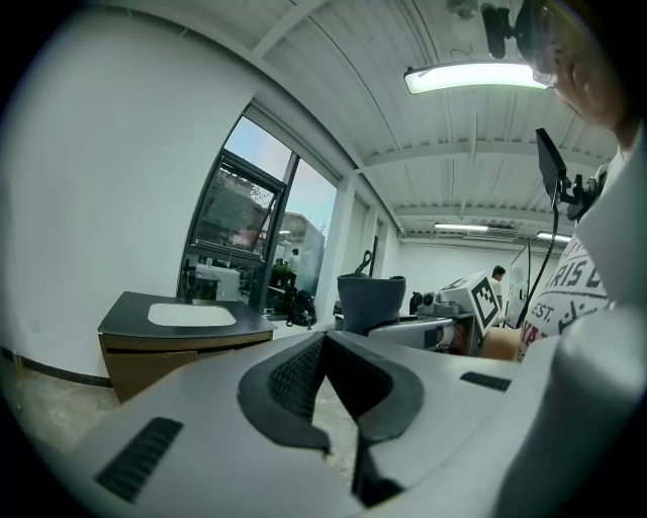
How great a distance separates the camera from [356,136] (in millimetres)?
1776

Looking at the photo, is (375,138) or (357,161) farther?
(357,161)

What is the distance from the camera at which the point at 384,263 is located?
3.577 meters

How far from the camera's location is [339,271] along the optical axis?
2.214m

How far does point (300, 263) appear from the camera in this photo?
2.115 metres

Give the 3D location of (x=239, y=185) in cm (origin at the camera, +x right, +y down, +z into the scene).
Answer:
(-83.6, -70.8, 132.7)

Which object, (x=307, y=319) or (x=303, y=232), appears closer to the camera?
(x=307, y=319)

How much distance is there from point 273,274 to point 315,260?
0.742 meters

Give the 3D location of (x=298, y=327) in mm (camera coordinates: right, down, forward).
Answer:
(-311, 888, 1815)

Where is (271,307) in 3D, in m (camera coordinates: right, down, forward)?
(-0.654, 0.632, 1.820)

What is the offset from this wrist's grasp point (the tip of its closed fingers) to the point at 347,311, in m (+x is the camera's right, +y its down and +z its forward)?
(0.017, 0.003, 0.042)

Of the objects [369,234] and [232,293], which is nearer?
[232,293]

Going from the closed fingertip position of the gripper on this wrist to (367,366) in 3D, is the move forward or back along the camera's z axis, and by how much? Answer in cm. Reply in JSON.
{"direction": "back", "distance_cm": 4.4}

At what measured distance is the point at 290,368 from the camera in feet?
0.222

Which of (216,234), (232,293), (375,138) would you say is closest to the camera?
(216,234)

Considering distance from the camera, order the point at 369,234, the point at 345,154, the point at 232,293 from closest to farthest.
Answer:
the point at 232,293
the point at 345,154
the point at 369,234

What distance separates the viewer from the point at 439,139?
1.421 metres

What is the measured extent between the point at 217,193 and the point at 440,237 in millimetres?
4829

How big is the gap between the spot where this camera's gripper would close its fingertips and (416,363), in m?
0.064

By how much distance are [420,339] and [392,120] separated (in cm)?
228.8

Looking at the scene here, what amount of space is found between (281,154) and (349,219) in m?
1.330

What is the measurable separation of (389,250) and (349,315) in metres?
4.043

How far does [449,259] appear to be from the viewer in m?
3.365

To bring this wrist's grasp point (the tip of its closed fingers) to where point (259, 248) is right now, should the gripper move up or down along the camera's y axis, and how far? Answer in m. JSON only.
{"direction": "up", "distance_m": 0.145}

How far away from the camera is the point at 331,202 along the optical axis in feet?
8.120

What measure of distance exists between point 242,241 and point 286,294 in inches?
36.71

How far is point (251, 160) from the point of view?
1.407 meters
